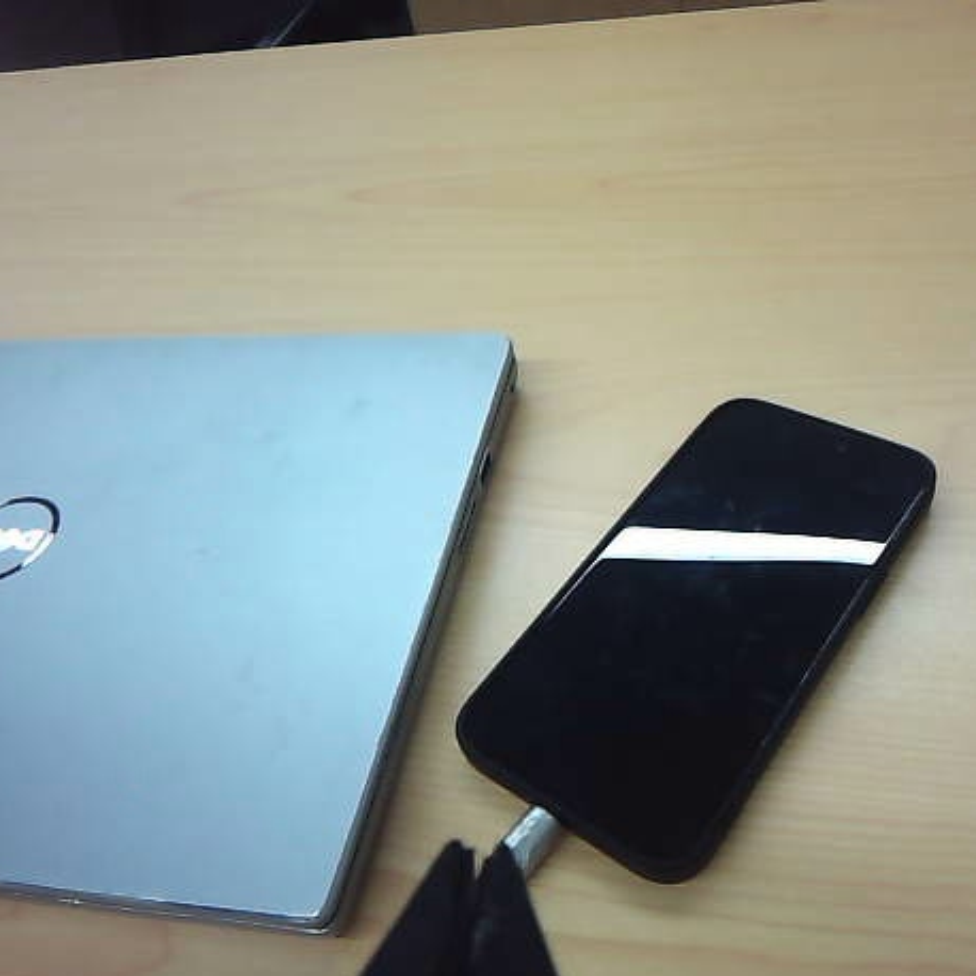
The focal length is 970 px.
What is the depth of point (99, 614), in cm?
30.8
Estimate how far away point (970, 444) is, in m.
0.332
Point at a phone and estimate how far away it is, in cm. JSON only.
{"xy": [700, 629], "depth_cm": 28.1}
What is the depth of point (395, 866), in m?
0.257
